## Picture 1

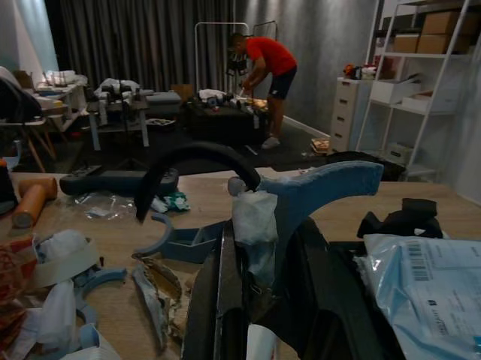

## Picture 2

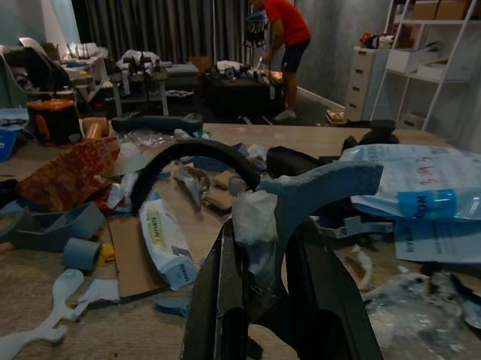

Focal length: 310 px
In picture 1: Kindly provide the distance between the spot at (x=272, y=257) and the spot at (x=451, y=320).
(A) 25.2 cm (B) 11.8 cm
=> (A) 25.2 cm
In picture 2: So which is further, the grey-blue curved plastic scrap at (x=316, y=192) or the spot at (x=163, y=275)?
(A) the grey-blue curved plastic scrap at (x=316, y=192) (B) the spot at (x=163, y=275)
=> (B) the spot at (x=163, y=275)
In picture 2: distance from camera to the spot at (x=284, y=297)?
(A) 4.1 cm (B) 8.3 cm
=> (B) 8.3 cm
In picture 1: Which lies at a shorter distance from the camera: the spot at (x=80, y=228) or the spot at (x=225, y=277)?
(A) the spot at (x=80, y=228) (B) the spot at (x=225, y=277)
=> (B) the spot at (x=225, y=277)
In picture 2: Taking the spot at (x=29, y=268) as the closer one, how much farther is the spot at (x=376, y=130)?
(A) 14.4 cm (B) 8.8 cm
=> (A) 14.4 cm
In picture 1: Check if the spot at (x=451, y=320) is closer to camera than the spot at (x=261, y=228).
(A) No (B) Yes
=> (A) No
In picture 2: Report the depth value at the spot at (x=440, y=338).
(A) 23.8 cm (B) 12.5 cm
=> (A) 23.8 cm
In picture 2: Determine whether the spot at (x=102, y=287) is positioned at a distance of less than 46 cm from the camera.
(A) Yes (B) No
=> (A) Yes
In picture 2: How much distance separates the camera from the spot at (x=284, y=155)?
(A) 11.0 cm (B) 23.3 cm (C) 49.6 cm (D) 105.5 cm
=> (C) 49.6 cm
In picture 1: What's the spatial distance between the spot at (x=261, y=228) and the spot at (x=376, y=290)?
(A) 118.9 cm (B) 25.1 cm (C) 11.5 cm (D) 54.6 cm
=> (B) 25.1 cm
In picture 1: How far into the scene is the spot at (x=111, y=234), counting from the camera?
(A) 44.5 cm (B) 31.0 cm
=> (A) 44.5 cm
